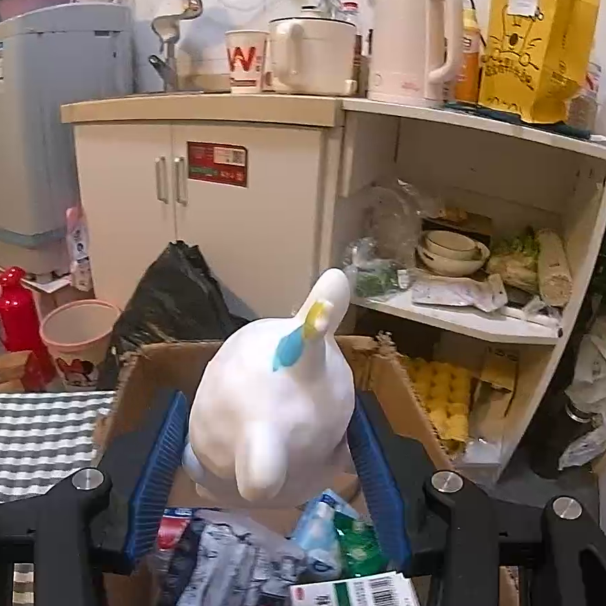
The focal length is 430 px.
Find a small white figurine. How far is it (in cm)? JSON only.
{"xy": [273, 405], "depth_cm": 9.7}
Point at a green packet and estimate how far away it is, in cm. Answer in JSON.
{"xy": [361, 555], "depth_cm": 28.5}
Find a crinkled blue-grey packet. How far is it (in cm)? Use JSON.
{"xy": [315, 533], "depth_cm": 29.1}
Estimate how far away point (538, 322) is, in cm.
68.2
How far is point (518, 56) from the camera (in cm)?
57.2
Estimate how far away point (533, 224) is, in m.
0.889
